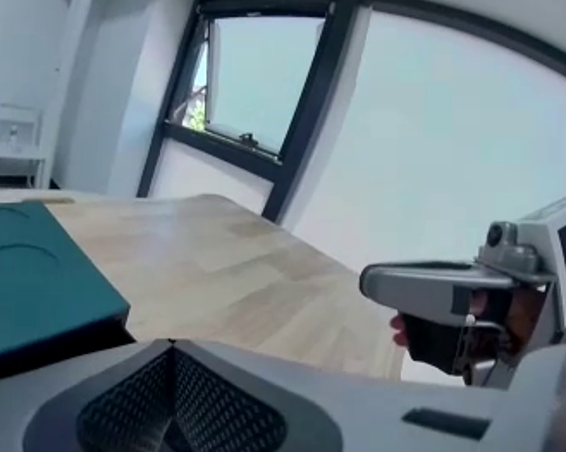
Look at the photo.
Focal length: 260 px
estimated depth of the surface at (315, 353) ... 39.9 centimetres
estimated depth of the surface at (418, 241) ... 113.7 centimetres
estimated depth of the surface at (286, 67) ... 135.0 centimetres
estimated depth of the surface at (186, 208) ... 71.9 centimetres
